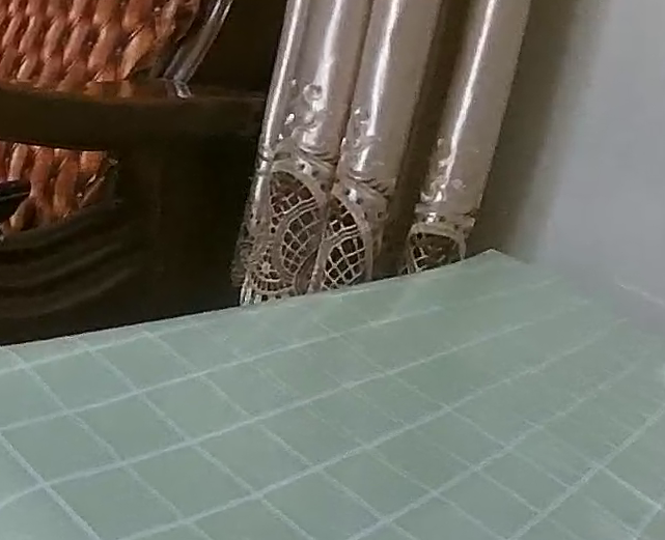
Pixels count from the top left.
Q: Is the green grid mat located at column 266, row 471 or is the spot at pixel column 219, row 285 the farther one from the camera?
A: It would be the spot at pixel column 219, row 285.
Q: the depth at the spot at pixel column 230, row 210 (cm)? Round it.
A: Roughly 75 cm.
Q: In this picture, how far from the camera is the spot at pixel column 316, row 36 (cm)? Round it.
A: Close to 64 cm.
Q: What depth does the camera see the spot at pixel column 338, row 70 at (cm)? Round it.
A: I'd estimate 63 cm.
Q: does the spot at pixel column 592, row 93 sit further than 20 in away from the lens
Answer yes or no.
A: Yes
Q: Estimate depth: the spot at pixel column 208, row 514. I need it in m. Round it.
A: I'd say 0.25 m.
